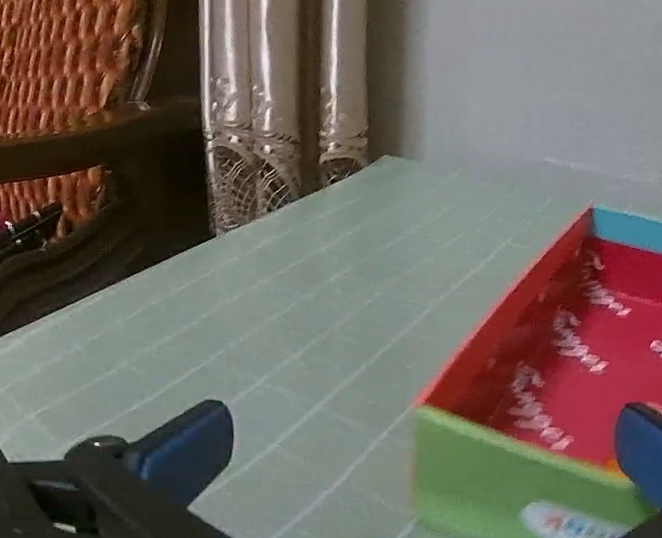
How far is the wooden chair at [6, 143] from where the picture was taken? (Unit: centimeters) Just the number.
53.6

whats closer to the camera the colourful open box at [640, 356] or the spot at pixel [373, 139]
colourful open box at [640, 356]

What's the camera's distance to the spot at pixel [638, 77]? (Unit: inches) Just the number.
20.0

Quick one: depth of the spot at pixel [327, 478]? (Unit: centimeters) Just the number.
23.4

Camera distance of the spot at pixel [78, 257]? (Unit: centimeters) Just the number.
70.7

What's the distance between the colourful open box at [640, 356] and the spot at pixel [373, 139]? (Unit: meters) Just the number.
0.507

